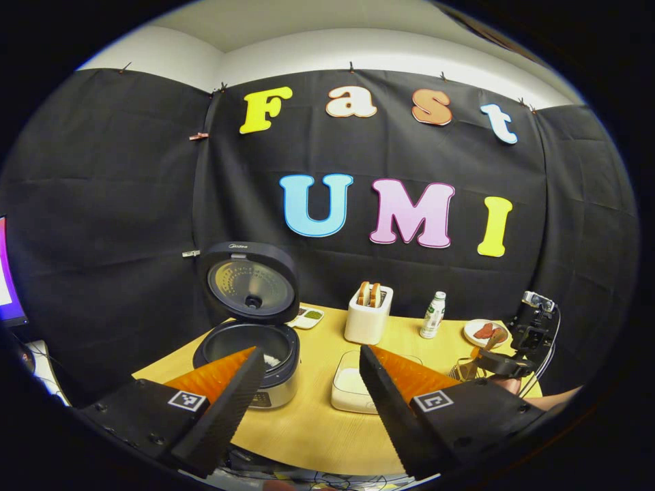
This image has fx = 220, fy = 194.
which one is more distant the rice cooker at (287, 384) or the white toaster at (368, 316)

The white toaster

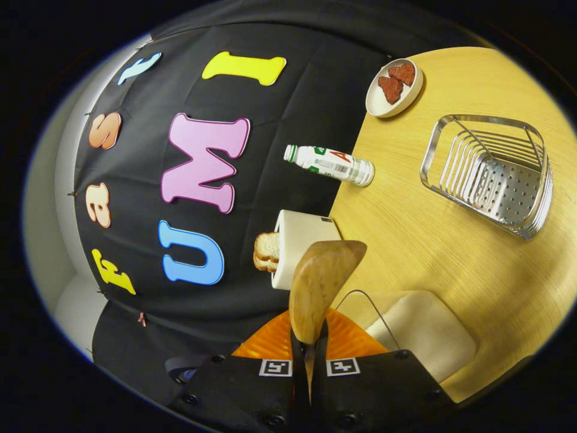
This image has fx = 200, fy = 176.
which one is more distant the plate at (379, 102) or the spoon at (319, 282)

The plate

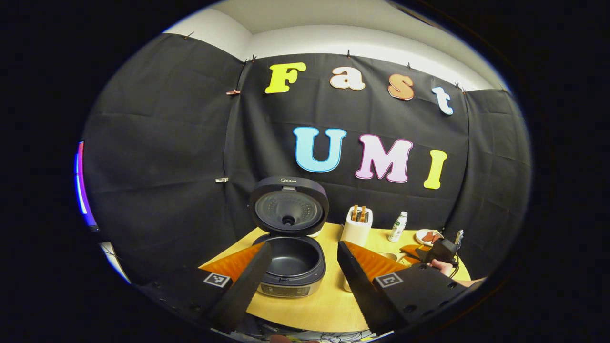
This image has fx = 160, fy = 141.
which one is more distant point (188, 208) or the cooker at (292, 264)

Point (188, 208)

